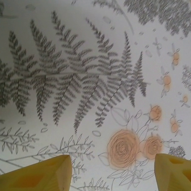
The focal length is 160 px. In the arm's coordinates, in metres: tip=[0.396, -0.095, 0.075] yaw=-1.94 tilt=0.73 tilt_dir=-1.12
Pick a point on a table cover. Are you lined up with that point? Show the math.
Table cover: at (79, 63)
Spot straight below the gripper: (78, 144)
Error right in the image ≈ 0.000 m
Error up in the image ≈ 0.071 m
Image right, in the arm's axes = (cos(yaw), sin(yaw)) = (cos(-1.94), sin(-1.94)) = (-0.361, -0.933)
Image up, in the arm's axes = (-sin(yaw), cos(yaw)) = (0.933, -0.361)
Move = error right × image right + error up × image up = 0.000 × (-0.361, -0.933) + 0.071 × (0.933, -0.361) = (0.066, -0.026) m
New position = tip + move = (0.396, -0.095) + (0.066, -0.026) = (0.462, -0.121) m
Distance to move = √(0.066² + (-0.026)²) = 0.071 m
Lined up (within 0.02 m)? 0.071 ≥ 0.02, so no
